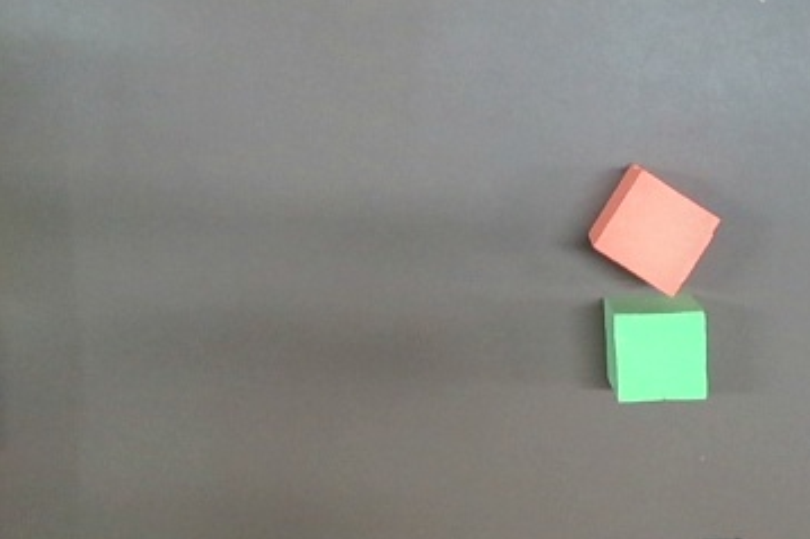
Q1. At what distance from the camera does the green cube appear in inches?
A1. 22.1 in.

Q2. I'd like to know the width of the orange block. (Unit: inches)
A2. 2.7 in.

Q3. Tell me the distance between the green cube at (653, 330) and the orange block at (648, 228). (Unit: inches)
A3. 2.6 in.

